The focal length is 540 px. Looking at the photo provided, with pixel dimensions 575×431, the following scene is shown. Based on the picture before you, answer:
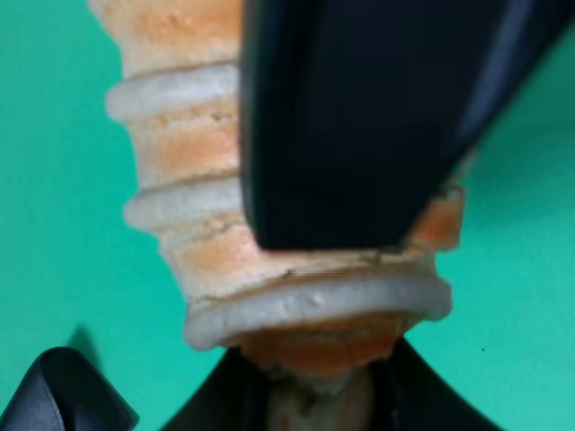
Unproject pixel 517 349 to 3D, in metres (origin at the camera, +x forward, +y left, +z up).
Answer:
(0.290, -0.119, -0.069)

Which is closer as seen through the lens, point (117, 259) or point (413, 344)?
point (413, 344)

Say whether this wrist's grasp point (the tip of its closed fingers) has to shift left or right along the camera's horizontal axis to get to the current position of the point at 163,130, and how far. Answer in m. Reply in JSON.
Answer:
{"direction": "left", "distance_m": 0.023}

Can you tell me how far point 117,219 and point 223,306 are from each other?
0.982 ft

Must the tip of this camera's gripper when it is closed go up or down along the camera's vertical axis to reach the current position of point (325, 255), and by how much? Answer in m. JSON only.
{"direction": "up", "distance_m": 0.024}

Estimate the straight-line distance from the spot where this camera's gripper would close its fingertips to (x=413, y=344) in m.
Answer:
0.195

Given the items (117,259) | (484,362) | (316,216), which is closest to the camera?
(316,216)

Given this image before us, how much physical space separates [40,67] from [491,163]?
318 mm

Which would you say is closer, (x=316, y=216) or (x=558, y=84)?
(x=316, y=216)

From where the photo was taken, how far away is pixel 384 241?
3.32 inches

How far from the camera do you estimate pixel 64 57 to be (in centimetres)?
39.5

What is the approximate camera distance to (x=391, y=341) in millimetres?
90

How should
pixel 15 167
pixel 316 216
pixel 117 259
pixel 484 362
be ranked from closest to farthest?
pixel 316 216
pixel 484 362
pixel 117 259
pixel 15 167

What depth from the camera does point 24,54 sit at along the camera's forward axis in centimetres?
40.5

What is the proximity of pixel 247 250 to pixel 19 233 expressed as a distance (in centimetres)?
35.3

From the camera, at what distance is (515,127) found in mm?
306

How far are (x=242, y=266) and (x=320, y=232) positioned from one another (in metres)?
0.014

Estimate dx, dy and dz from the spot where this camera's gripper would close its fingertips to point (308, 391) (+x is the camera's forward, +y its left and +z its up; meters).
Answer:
(-0.036, 0.001, 0.002)

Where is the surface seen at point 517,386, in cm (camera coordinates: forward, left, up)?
(28.7, -11.7, -8.7)

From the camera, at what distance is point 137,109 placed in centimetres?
8.3

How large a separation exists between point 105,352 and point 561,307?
0.896 feet

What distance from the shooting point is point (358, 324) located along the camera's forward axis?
0.087 metres

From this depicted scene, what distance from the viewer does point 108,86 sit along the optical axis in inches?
15.02

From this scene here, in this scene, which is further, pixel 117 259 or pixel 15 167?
pixel 15 167

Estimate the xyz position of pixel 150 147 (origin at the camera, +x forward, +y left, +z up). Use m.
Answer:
(0.085, 0.022, 0.011)

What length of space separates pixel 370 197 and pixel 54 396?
0.989 feet

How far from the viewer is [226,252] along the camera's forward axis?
0.085 metres
